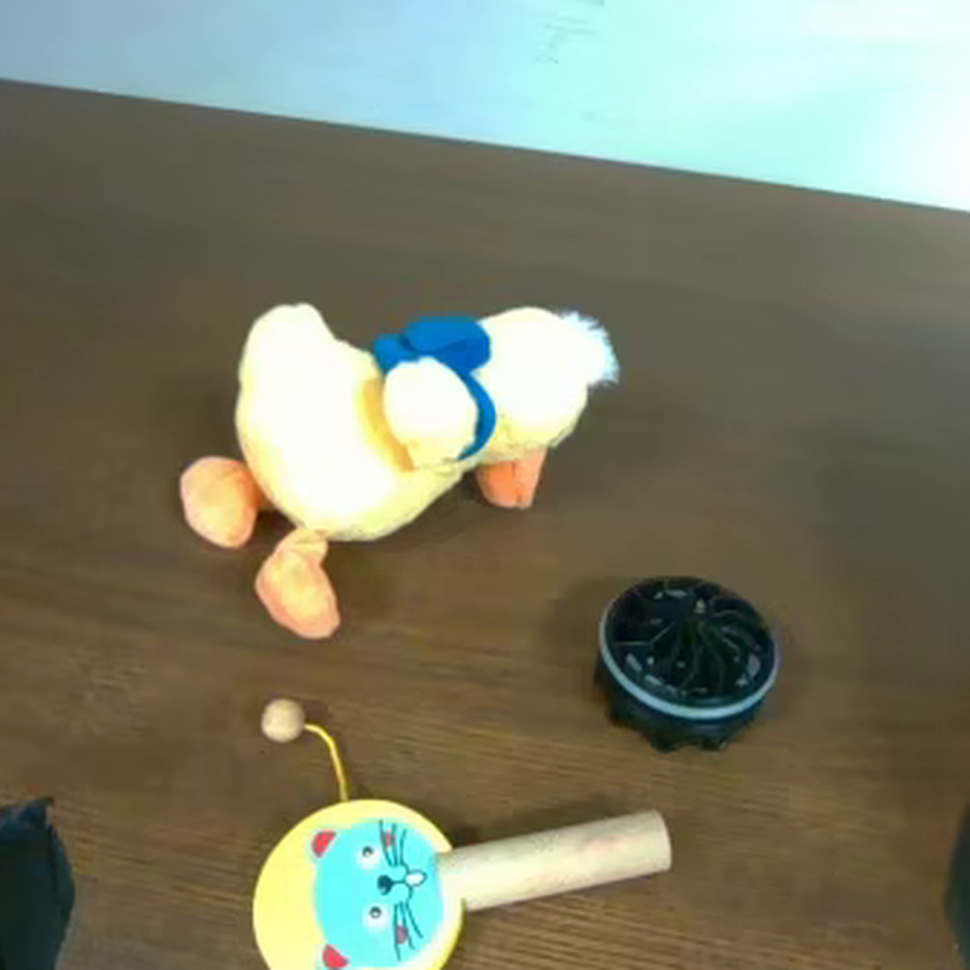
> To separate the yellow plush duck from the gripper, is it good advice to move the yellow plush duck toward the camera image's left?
yes
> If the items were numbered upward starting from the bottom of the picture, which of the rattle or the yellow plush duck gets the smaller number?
the rattle
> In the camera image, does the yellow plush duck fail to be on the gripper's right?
yes
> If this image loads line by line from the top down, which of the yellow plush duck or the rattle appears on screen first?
the yellow plush duck
